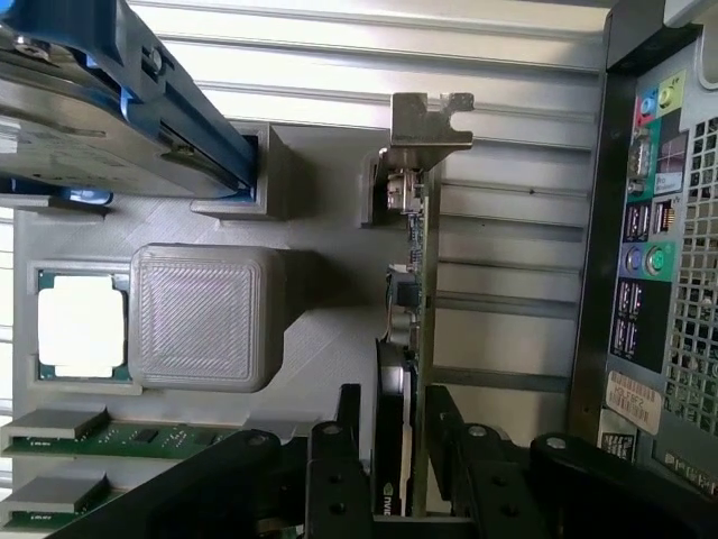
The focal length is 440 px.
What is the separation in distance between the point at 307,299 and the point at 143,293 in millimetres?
139

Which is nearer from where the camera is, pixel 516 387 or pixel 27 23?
pixel 27 23

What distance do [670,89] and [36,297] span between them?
1.009ft

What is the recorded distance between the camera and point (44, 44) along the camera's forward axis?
74mm

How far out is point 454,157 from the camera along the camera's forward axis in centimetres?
22.8

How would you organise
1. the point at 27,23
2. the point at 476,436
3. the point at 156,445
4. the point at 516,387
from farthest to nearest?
the point at 516,387 > the point at 156,445 > the point at 476,436 > the point at 27,23

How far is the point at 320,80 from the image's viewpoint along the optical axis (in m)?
0.228

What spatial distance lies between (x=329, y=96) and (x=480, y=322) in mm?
142

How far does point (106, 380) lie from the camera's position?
21.7 cm

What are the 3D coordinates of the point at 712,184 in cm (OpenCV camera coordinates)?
(12.7, -3.2, 15.6)

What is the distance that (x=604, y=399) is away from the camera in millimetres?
211

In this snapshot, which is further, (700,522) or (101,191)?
(101,191)

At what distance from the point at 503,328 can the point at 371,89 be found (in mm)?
142

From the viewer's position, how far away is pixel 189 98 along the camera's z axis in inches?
4.62

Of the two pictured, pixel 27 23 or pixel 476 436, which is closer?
pixel 27 23

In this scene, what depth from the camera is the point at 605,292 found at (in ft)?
0.689

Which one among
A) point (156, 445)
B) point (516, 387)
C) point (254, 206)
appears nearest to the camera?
point (254, 206)

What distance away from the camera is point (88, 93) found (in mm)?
90

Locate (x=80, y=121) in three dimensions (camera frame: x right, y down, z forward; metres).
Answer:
(-0.066, -0.036, 0.104)

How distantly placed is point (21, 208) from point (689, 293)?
0.948ft

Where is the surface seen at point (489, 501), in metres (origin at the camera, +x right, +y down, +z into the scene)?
(0.023, 0.040, 0.077)

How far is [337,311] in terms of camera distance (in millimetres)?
224

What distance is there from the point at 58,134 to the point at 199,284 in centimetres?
7.1
